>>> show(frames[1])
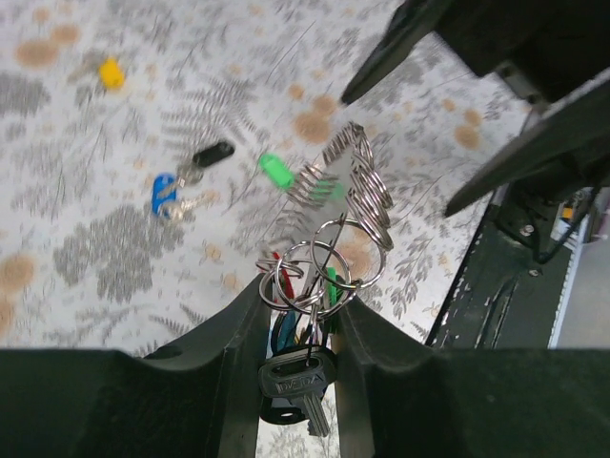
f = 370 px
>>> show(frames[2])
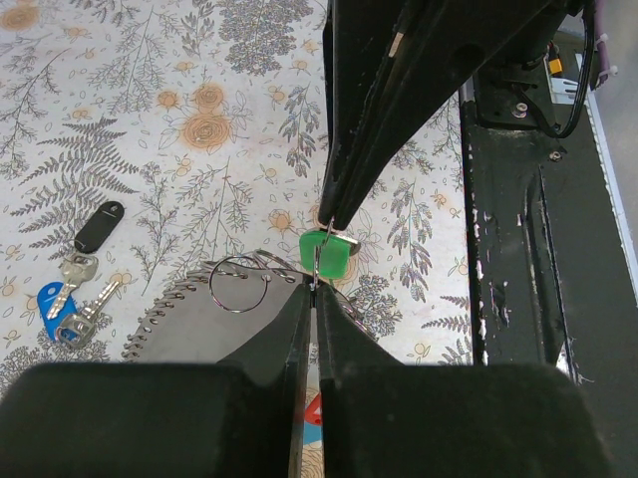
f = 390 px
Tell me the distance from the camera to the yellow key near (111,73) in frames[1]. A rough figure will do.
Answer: Approx. 40 cm
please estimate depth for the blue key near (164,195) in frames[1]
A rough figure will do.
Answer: Approx. 37 cm
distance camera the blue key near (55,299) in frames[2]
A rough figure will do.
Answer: Approx. 28 cm
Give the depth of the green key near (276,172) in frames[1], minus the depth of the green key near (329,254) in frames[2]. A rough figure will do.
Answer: 26 cm
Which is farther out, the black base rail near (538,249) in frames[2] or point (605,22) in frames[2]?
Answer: Point (605,22) in frames[2]
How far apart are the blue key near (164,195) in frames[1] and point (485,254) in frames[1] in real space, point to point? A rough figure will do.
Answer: Approx. 36 cm
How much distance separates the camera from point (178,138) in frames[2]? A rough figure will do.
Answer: Approx. 35 cm
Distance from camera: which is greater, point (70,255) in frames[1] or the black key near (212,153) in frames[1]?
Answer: The black key near (212,153) in frames[1]
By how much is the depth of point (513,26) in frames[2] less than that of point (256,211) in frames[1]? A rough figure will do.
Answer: 30 cm
